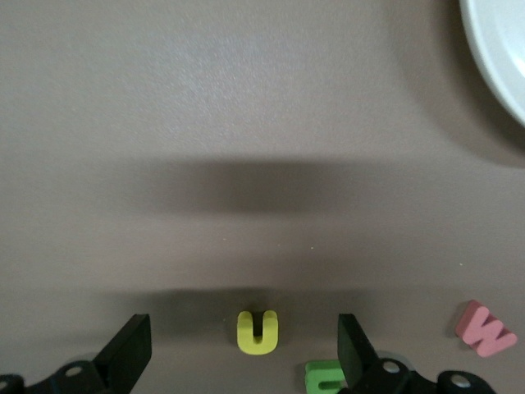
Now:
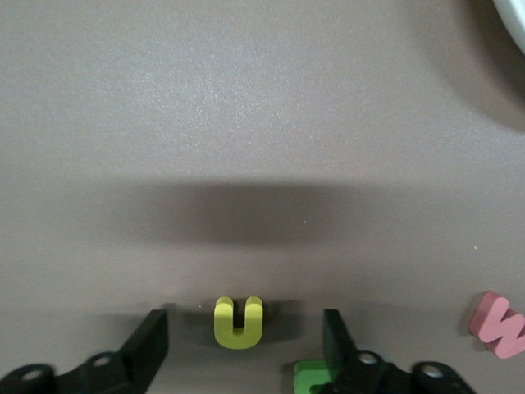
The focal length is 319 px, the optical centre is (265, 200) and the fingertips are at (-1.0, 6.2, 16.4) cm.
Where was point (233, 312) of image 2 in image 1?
[252, 323]
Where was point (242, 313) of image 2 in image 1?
[260, 323]
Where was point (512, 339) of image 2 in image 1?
[491, 340]
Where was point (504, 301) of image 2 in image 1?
[485, 309]
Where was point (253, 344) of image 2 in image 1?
[271, 349]
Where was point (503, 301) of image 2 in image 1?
[484, 309]
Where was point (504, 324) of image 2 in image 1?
[484, 328]
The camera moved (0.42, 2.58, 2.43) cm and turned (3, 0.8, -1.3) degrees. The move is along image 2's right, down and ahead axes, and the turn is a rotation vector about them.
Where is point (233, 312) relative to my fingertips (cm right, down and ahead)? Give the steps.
In image 1: (252, 323)
Lens distortion: small
With the camera's turn undone = (252, 323) rotated by (-3, -0.8, 1.3) degrees = (244, 342)
Shift in y = 342 - 312 = 30 px
Pixels from centre = 342 - 200 = 142 px
Depth = (focal length * move down - pixels from centre * move ahead) / shift = (319 * 2.58 - 142 * 2.43) / 30 = (823.02 - 345.06) / 30 = 477.96 / 30 = 15.9 cm
Right of the camera = (x - centre x) * depth / focal length = (233 - 265) * 15.9 / 319 = -1.6 cm
Down from the camera = (y - centre y) * depth / focal length = (312 - 200) * 15.9 / 319 = 5.6 cm
From the fingertips = (right, down, depth) - fingertips = (-1.6, 5.6, 15.9) - (-1.0, 6.2, 16.4) = (-0.6, -0.6, -0.5) cm
Between the fingers? yes
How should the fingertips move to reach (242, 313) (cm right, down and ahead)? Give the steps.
In image 1: (260, 323)
Lens distortion: small
With the camera's turn undone = (260, 323) rotated by (-3, -0.8, 1.3) degrees = (252, 342)
Shift in y = 342 - 313 = 29 px
Pixels from centre = 342 - 200 = 142 px
Depth = (focal length * move down - pixels from centre * move ahead) / shift = (319 * 2.58 - 142 * 2.43) / 29 = (823.02 - 345.06) / 29 = 477.96 / 29 = 16.5 cm
Right of the camera = (x - centre x) * depth / focal length = (242 - 265) * 16.5 / 319 = -1.2 cm
Down from the camera = (y - centre y) * depth / focal length = (313 - 200) * 16.5 / 319 = 5.8 cm
From the fingertips = (right, down, depth) - fingertips = (-1.2, 5.8, 16.5) - (-1.0, 6.2, 16.4) = (-0.2, -0.4, 0.1) cm
Between the fingers? yes
